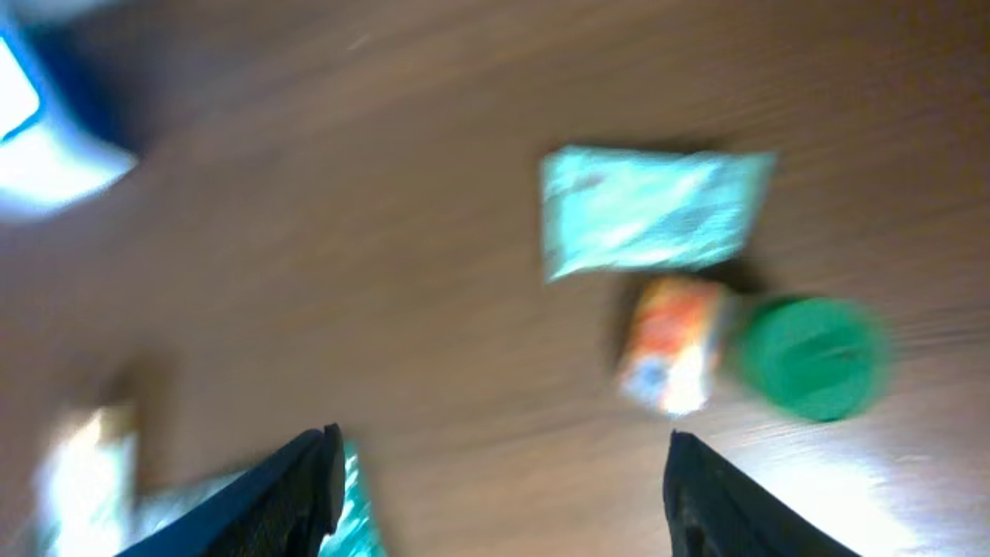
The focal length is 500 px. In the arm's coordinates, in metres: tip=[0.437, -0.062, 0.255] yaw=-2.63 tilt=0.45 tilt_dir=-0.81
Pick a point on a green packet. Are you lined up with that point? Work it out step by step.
Green packet: at (644, 209)
Spot straight below the gripper: (535, 329)
Gap right in the picture ~ 0.071 m
Gap up in the picture ~ 0.081 m
Picture right, in the arm's axes = (cos(yaw), sin(yaw)) = (cos(-2.63), sin(-2.63)) = (-0.872, -0.490)
Picture up, in the arm's axes = (-sin(yaw), cos(yaw)) = (0.490, -0.872)
Move = gap right * picture right + gap up * picture up = 0.071 * (-0.872, -0.490) + 0.081 * (0.490, -0.872) = (-0.022, -0.105) m
Target = tip + move = (0.437, -0.062) + (-0.022, -0.105) = (0.415, -0.167) m
Distance to move = sqrt((-0.022)**2 + (-0.105)**2) = 0.107 m
Lined up (within 0.02 m)? 0.107 >= 0.02, so no
